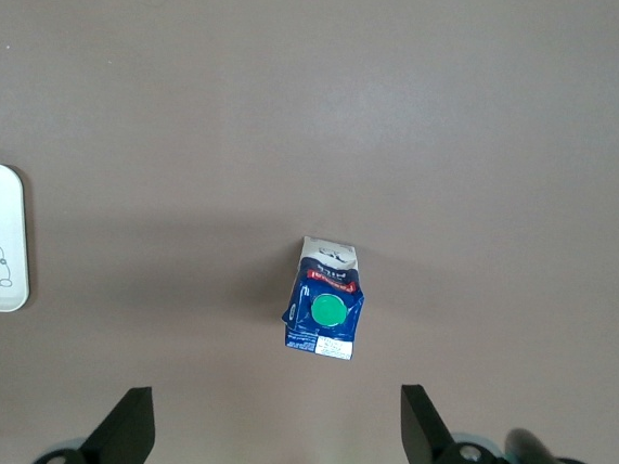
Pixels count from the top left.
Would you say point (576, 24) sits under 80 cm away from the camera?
Yes

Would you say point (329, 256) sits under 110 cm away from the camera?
Yes

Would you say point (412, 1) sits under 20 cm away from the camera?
No

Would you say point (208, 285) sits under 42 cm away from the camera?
No

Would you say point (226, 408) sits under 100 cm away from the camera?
Yes

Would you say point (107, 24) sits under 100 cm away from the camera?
Yes

